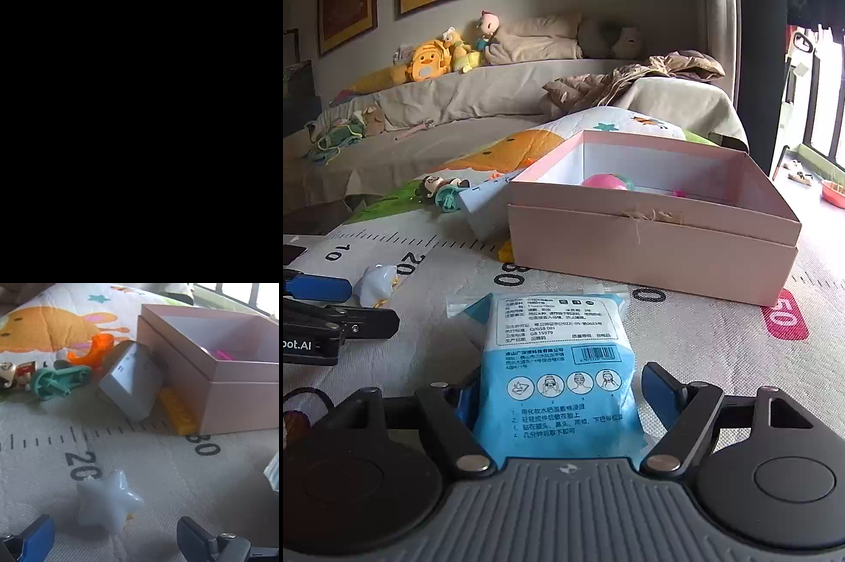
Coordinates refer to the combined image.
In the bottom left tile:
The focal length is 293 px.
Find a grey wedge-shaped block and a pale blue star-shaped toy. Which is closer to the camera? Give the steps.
Grey wedge-shaped block: at (129, 385), depth ≈ 23.8 cm
Pale blue star-shaped toy: at (107, 502), depth ≈ 15.7 cm
Compare the depths: 15.7 < 23.8
Closer to the camera: pale blue star-shaped toy
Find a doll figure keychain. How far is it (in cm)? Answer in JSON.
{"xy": [4, 375], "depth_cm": 27.3}
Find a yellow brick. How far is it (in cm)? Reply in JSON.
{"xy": [178, 410], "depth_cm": 24.9}
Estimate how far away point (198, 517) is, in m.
0.176
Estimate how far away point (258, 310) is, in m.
2.531
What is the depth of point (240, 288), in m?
2.768
